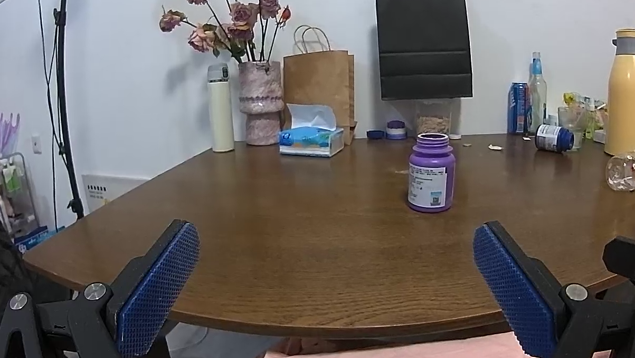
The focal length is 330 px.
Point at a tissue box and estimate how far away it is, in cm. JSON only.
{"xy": [297, 140], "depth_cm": 76.1}
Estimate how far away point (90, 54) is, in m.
1.007
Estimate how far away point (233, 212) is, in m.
0.436
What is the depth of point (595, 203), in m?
0.364
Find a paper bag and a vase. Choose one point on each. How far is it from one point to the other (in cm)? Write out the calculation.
Paper bag: pixel (315, 76), depth ≈ 91.3 cm
Vase: pixel (262, 104), depth ≈ 88.1 cm
Gap in the image plane ≈ 16.5 cm
Depth gap = 91.3 − 88.1 = 3.2 cm
Distance = √(gap in the image plane² + depth gap²) = √(16.5² + 3.2²) = 16.8 cm
